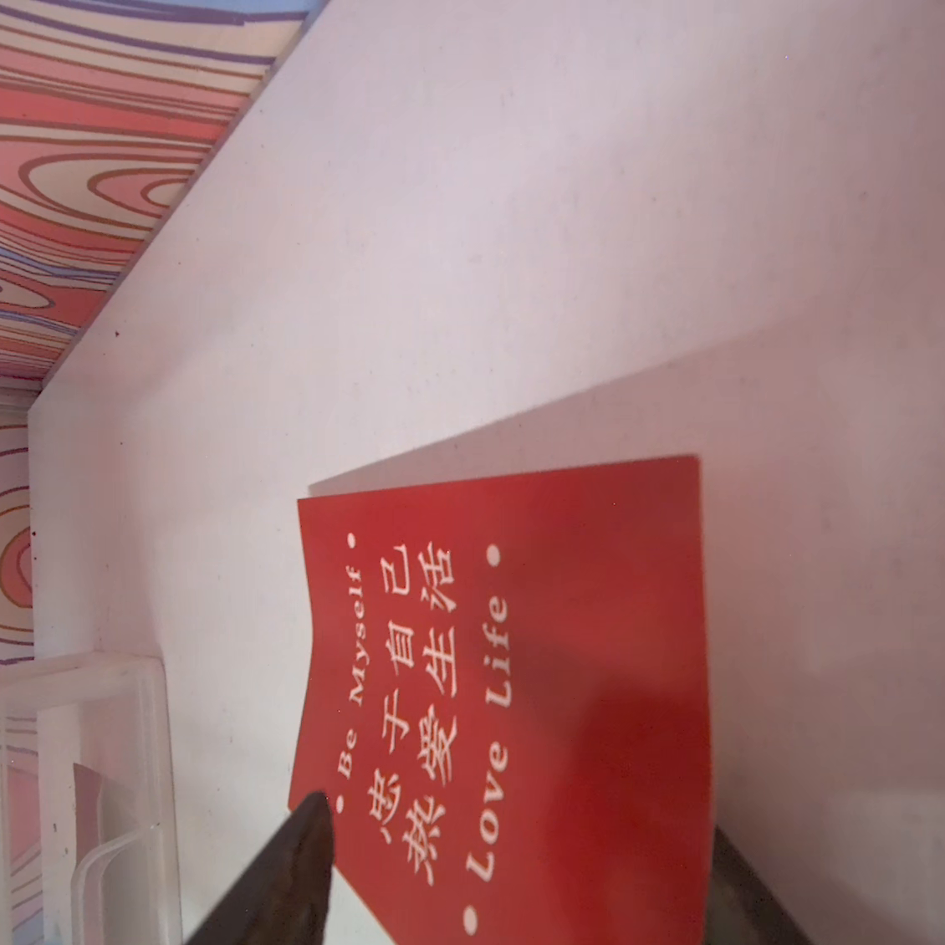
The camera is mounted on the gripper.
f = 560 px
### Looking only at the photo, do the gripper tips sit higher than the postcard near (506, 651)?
No.

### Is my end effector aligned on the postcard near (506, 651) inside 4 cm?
Yes

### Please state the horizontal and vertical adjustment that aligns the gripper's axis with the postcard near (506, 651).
It's 0.1 cm to the right and 2.2 cm up.

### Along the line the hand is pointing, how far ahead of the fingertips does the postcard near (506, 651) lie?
1.5 cm or so.

